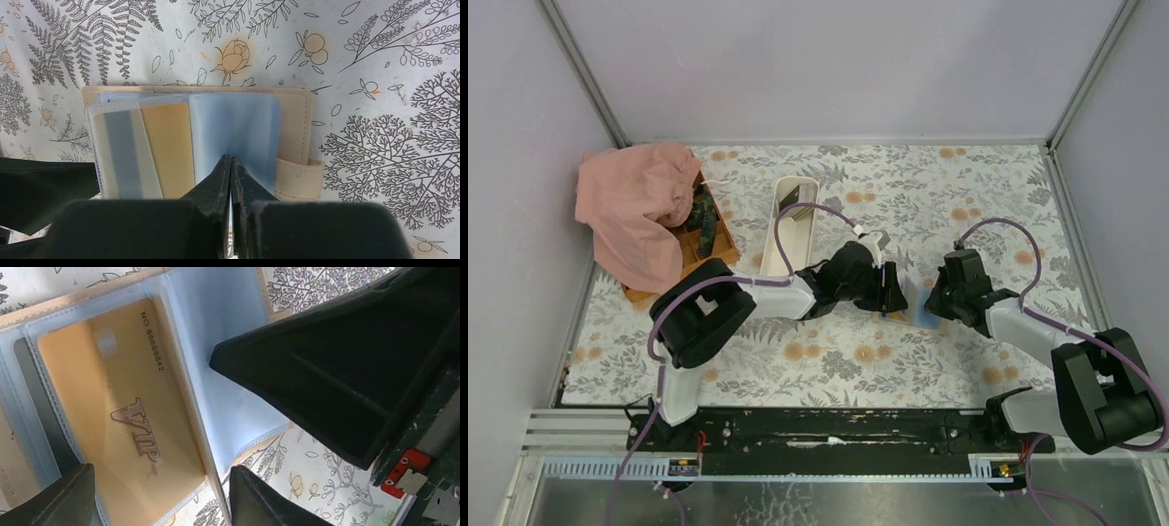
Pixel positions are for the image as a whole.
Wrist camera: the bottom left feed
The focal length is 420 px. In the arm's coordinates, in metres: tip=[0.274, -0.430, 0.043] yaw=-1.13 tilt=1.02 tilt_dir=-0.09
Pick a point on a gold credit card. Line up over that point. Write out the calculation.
Gold credit card: at (129, 409)
Where the gripper would land: (118, 460)
Gap right in the image ≈ 0.005 m
Gap up in the image ≈ 0.021 m
Image right, in the arm's axes = (cos(yaw), sin(yaw)) = (cos(-1.13), sin(-1.13)) = (0.427, -0.904)
Image up, in the arm's axes = (-sin(yaw), cos(yaw)) = (0.904, 0.427)
Move = gap right × image right + gap up × image up = 0.005 × (0.427, -0.904) + 0.021 × (0.904, 0.427) = (0.021, 0.004) m
Target = tip + move = (0.274, -0.430) + (0.021, 0.004) = (0.295, -0.426) m
Length of the move = √(0.021² + 0.004²) = 0.021 m
Lined up before moving (within 0.02 m)? 0.021 ≥ 0.02, so no
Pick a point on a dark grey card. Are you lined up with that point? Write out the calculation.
Dark grey card: at (44, 413)
Where the gripper would land: (118, 460)
Gap right in the image ≈ -0.030 m
Gap up in the image ≈ 0.020 m
Image right, in the arm's axes = (cos(yaw), sin(yaw)) = (cos(-1.13), sin(-1.13)) = (0.427, -0.904)
Image up, in the arm's axes = (-sin(yaw), cos(yaw)) = (0.904, 0.427)
Move = gap right × image right + gap up × image up = -0.030 × (0.427, -0.904) + 0.020 × (0.904, 0.427) = (0.005, 0.036) m
Target = tip + move = (0.274, -0.430) + (0.005, 0.036) = (0.279, -0.394) m
Length of the move = √(0.005² + 0.036²) = 0.036 m
Lined up (within 0.02 m)? 0.036 ≥ 0.02, so no
